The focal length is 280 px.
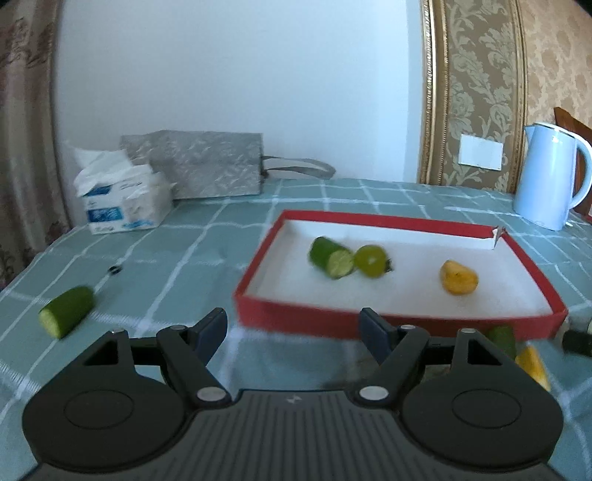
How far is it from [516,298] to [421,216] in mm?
236

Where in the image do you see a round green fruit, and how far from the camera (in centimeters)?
[371, 261], 26.3 centimeters

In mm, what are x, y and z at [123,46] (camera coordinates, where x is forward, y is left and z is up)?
(577, 543, 636)

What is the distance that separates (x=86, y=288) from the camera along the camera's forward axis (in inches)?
8.68

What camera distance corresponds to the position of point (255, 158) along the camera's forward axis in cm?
48.7

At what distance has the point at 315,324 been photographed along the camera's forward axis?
0.201 m

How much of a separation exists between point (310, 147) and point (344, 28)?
37.7 centimetres

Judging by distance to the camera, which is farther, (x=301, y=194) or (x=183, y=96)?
(x=183, y=96)

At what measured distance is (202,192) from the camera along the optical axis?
0.483 m

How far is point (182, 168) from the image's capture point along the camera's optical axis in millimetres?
471

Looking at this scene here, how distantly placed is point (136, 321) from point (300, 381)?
0.157m

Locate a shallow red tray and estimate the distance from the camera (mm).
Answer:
(392,218), 344 mm

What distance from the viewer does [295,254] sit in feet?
1.051

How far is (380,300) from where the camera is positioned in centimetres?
24.6

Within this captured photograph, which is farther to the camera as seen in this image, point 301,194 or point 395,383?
point 301,194

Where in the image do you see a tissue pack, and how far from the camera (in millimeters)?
[118,200], 356 millimeters

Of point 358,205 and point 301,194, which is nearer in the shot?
point 358,205

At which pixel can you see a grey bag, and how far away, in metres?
(200, 163), 0.477 metres

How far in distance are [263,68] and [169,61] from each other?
0.951ft

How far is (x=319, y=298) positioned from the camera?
0.823ft

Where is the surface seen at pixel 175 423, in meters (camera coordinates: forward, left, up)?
(0.047, 0.025, -0.038)
